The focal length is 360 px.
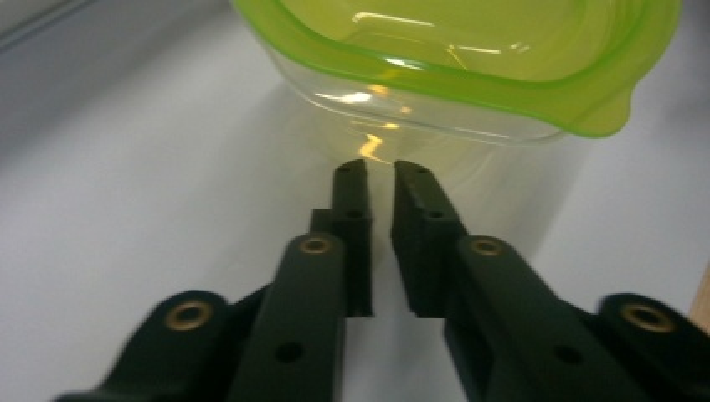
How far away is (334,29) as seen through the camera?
0.500 ft

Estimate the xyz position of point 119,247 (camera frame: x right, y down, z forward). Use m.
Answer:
(-0.072, 0.014, 0.110)

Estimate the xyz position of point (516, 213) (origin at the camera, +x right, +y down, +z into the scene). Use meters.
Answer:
(0.057, 0.004, 0.128)

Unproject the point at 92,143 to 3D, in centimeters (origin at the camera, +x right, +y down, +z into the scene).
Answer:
(-9.0, -2.0, 12.4)

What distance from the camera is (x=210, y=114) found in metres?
0.132

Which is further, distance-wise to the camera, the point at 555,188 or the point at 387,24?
the point at 387,24

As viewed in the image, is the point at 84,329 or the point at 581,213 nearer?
the point at 84,329

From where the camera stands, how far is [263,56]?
14.6 cm

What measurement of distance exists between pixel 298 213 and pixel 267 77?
58 millimetres

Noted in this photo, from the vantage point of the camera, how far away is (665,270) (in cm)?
12.4

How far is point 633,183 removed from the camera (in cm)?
13.8

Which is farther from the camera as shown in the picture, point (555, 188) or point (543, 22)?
point (543, 22)

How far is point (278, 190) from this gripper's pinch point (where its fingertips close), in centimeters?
3.8

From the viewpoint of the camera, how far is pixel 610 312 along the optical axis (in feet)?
0.198

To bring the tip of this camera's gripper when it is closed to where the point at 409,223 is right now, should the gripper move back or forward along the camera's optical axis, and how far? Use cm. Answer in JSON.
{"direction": "back", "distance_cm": 2.3}

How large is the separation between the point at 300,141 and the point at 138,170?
0.055 meters

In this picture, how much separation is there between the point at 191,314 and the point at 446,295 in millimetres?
52

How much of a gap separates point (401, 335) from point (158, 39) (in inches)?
5.67

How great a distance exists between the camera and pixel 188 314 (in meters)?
0.060

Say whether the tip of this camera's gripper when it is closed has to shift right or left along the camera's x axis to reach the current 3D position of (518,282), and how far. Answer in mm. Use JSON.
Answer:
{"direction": "right", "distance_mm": 19}

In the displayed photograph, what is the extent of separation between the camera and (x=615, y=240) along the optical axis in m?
0.127

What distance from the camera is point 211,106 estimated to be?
0.439 ft

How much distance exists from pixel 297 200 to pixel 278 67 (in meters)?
0.055

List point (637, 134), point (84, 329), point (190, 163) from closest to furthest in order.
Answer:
1. point (84, 329)
2. point (190, 163)
3. point (637, 134)

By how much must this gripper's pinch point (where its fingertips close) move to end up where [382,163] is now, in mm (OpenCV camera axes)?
(-1, -15, 10)

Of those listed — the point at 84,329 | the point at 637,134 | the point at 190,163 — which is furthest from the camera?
the point at 637,134
